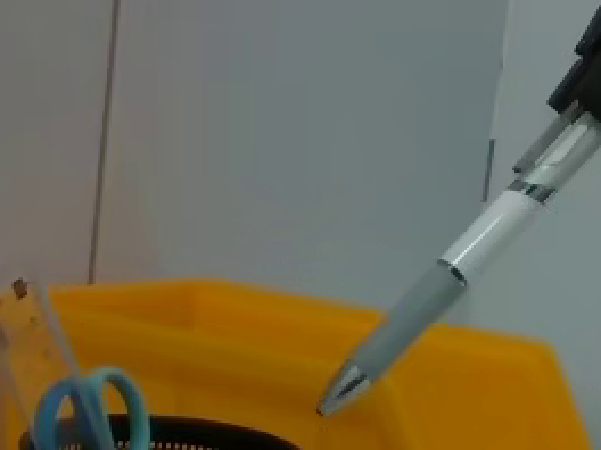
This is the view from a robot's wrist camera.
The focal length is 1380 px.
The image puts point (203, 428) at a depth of 17.0in.
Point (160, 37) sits 25.1in from the camera.
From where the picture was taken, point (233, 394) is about 19.1in away.
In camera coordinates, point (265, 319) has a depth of 24.7in.
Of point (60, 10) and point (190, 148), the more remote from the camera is point (190, 148).
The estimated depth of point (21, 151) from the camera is 22.6in.
